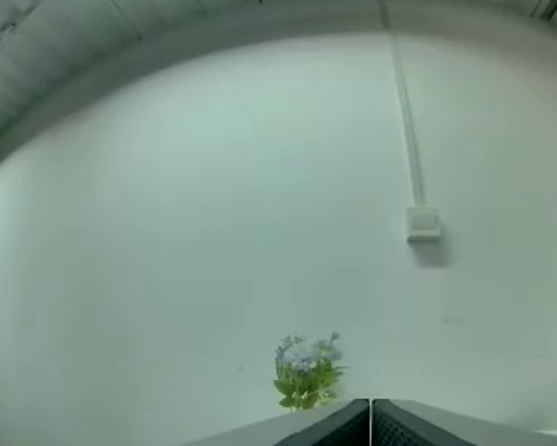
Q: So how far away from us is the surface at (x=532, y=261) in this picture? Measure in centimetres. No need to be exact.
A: 47 cm
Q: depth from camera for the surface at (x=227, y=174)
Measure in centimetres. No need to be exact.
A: 83 cm
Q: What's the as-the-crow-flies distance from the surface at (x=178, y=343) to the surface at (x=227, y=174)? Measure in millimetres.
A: 518 mm
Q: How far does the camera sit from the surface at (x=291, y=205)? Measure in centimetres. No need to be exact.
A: 73 cm
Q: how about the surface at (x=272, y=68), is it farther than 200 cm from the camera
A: no
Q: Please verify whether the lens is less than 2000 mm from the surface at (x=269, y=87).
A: yes
